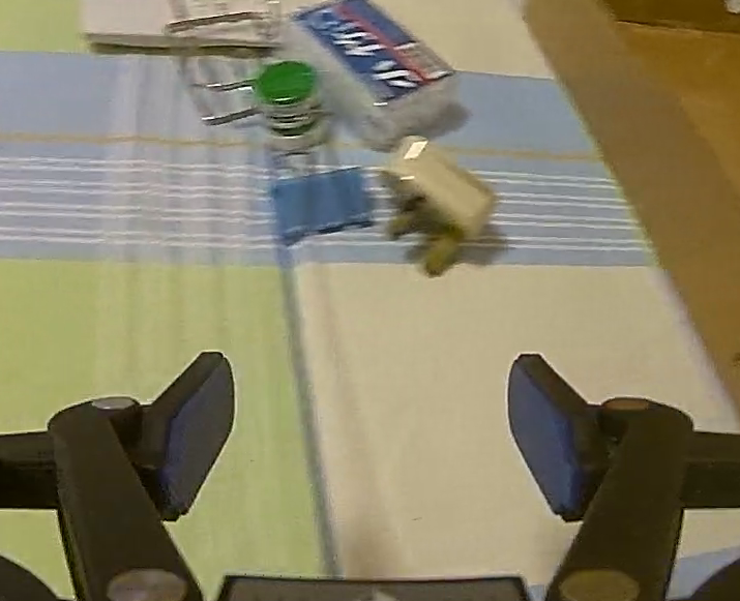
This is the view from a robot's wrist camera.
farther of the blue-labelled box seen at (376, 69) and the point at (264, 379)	the blue-labelled box seen at (376, 69)
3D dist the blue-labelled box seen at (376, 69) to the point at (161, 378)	182 millimetres
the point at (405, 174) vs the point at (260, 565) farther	the point at (405, 174)
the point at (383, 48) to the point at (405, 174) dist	100 millimetres
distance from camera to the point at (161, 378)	278 millimetres
